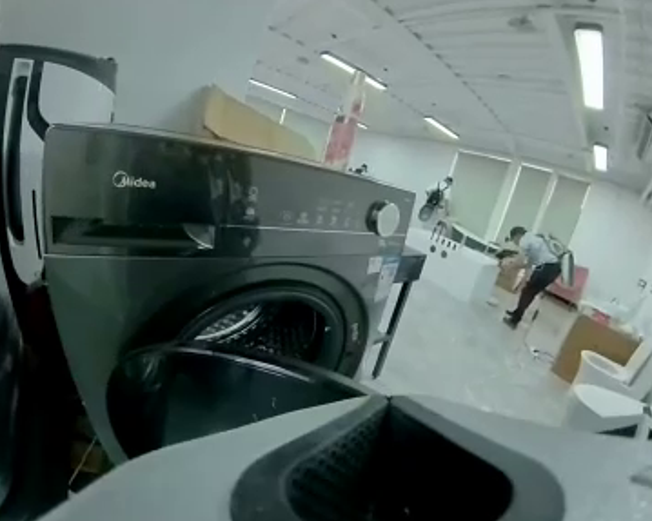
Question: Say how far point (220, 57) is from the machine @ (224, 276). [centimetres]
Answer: Around 160.1 centimetres

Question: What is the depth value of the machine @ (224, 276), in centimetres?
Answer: Around 36.9 centimetres

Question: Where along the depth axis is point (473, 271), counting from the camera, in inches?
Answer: Around 121.8 inches

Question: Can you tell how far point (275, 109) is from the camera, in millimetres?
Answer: Around 4976 millimetres

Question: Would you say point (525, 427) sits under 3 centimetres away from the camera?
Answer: No

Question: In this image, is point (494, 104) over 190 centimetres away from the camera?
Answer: Yes

